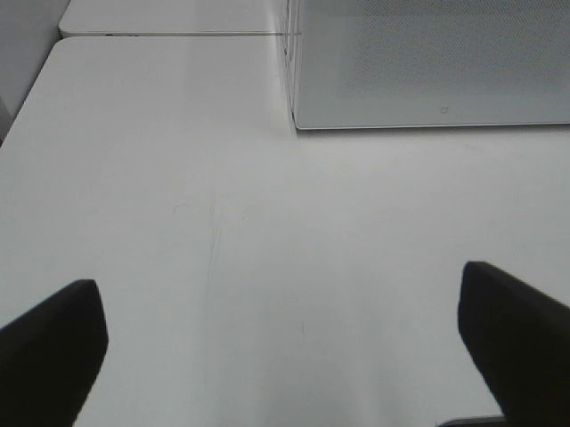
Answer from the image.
how much to nudge the hand left or right for the microwave seen at (370, 62)
In cm, please. 10.0 centimeters to the right, approximately.
The microwave seen at (370, 62) is how far from the camera? In cm, please. The camera is 47.7 centimeters from the microwave seen at (370, 62).
